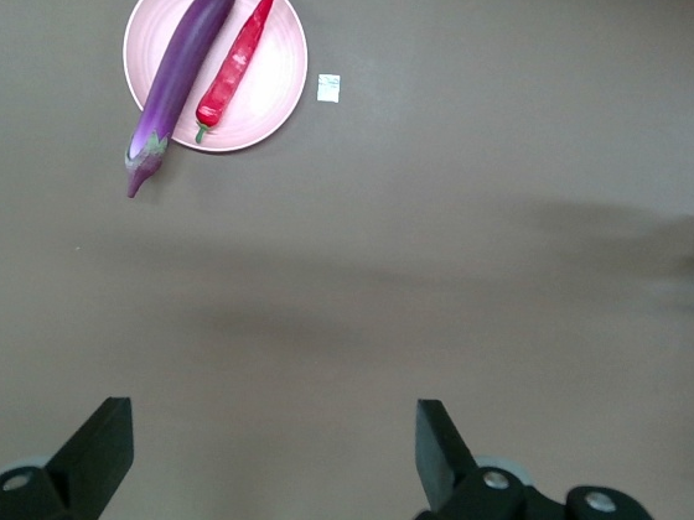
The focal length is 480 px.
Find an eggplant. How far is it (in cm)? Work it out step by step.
Pixel: (179, 74)
Opposite edges: (155, 77), (188, 91)
Span in pixels = sqrt((188 - 155)**2 + (91 - 77)**2) = 36 px
True span ~ 3.6 cm
Depth = focal length * true span / span in pixels = 480 * 3.6 / 36 = 48.0 cm
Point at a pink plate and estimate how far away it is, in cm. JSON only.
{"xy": [281, 74], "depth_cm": 53.7}
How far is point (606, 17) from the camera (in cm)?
54.5
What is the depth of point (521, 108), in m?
0.56
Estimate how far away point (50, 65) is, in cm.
53.4
